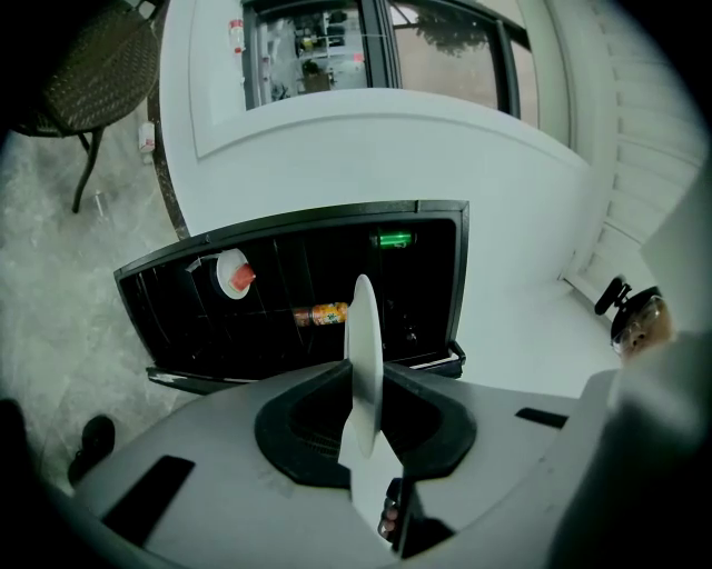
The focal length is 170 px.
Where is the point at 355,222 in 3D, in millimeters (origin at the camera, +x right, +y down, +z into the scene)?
(-6, -96, 266)

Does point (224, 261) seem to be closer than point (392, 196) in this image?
Yes

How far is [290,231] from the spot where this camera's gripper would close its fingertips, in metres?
0.236

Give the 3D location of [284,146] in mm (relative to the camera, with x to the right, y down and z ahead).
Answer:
(-250, -452, 443)

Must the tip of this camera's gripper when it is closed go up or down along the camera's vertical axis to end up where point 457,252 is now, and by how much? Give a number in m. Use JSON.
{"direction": "up", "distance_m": 0.109}

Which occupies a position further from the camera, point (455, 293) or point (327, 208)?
point (455, 293)

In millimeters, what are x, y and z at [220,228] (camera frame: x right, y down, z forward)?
(-248, -95, 244)

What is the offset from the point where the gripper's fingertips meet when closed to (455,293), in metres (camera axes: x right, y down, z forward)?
(0.196, -0.027, 0.217)

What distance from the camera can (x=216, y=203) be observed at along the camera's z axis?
1.594 feet

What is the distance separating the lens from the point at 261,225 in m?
0.251

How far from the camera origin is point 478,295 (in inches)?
26.77

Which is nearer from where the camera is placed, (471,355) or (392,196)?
(392,196)

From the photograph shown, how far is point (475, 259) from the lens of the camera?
634 millimetres

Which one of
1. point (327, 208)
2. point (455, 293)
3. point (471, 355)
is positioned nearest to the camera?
point (327, 208)

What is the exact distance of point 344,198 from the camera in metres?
0.540

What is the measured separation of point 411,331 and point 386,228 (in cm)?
27.4

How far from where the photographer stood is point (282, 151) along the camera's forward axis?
45.1 cm

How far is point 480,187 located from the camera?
53.0 cm

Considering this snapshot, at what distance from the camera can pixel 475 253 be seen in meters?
0.625

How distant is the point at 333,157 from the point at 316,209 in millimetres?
377

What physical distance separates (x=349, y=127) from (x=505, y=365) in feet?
4.024

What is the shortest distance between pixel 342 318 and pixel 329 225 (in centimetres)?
30.0

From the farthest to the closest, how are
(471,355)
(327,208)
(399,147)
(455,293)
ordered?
(471,355) → (399,147) → (455,293) → (327,208)

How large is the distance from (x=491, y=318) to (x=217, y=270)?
113.7cm

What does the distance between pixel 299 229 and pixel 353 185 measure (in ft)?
1.213

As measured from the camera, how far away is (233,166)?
443 millimetres

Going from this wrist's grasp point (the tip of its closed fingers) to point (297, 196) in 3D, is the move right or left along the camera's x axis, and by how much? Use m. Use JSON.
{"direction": "left", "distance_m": 0.220}
